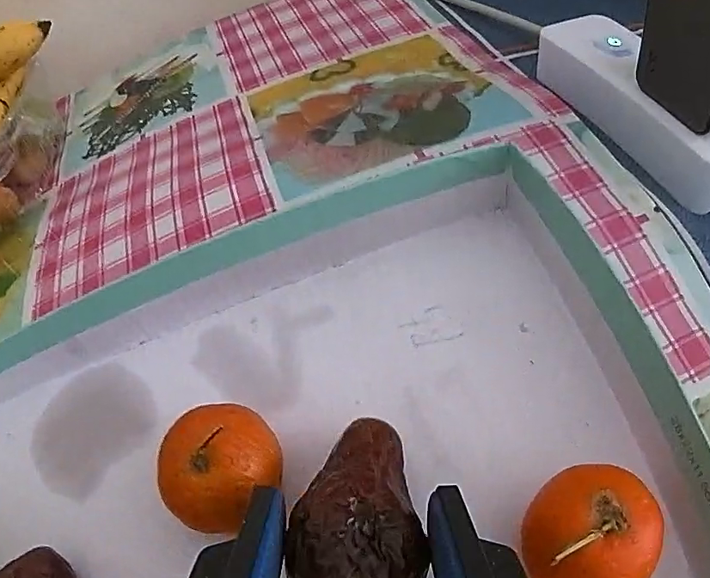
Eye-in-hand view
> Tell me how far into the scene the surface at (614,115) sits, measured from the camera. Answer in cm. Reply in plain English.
20.4 cm, roughly.
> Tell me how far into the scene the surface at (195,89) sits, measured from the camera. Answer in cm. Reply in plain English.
30.5 cm, roughly.
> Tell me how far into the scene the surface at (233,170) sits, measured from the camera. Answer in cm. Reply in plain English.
23.3 cm, roughly.
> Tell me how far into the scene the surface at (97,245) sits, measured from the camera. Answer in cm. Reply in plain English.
22.7 cm, roughly.
